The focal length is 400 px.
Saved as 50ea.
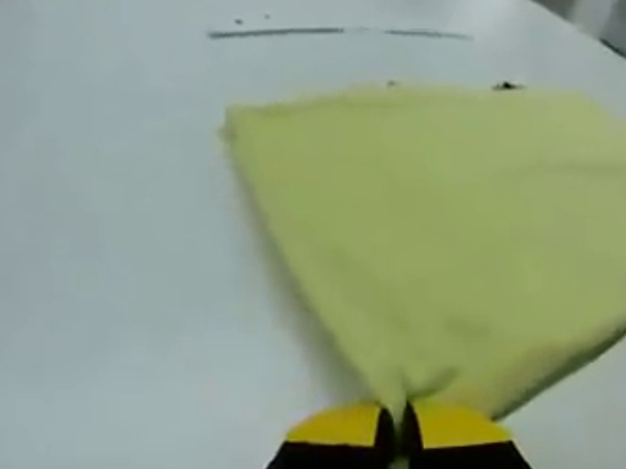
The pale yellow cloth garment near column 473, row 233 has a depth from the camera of 17cm.
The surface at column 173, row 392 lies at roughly 13cm from the camera.
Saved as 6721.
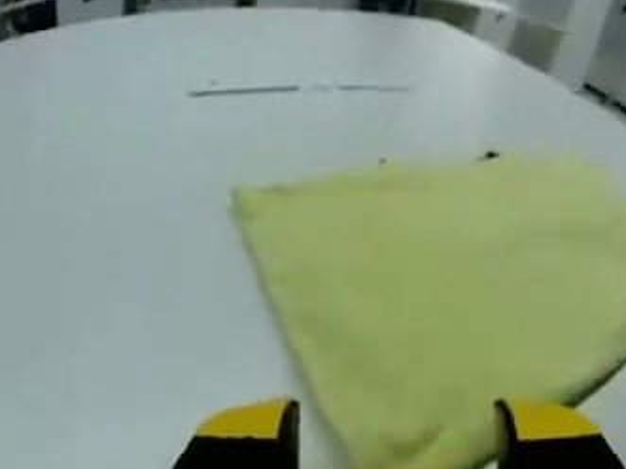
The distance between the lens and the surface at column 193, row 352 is 18cm.
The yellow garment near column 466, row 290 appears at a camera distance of 22cm.
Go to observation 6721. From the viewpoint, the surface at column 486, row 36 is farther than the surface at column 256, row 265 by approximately 233cm.
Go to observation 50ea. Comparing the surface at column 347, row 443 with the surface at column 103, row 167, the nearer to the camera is the surface at column 347, row 443.
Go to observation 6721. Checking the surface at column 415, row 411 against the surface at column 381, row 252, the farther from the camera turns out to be the surface at column 381, row 252.
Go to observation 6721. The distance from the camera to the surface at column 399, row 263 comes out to 23cm.
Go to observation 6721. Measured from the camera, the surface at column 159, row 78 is 45cm away.
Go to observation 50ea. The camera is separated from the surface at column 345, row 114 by 24cm.
